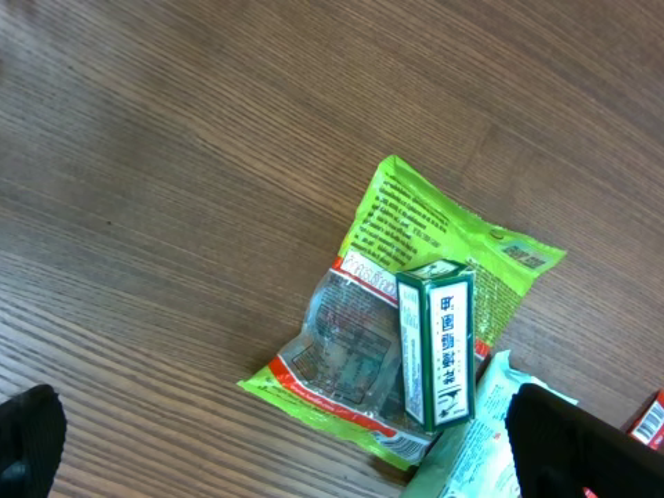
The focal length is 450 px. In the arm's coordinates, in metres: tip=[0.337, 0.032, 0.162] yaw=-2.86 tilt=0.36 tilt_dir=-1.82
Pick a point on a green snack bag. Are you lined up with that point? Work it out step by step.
Green snack bag: pixel (329, 379)
Where the gripper would land: (230, 264)
Gap right in the picture ≈ 0.053 m
Gap up in the picture ≈ -0.061 m
Picture right, in the arm's axes = (cos(yaw), sin(yaw)) = (cos(-2.86), sin(-2.86)) = (-0.961, -0.278)
Picture up, in the arm's axes = (-sin(yaw), cos(yaw)) = (0.278, -0.961)
Move = gap right · picture right + gap up · picture up = 0.053 · (-0.961, -0.278) + (-0.061) · (0.278, -0.961) = (-0.068, 0.044) m
Goal = tip + move = (0.337, 0.032) + (-0.068, 0.044) = (0.269, 0.076) m
Distance to move = √((-0.068)² + 0.044²) = 0.081 m
Lined up (within 0.02 m)? 0.081 ≥ 0.02, so no
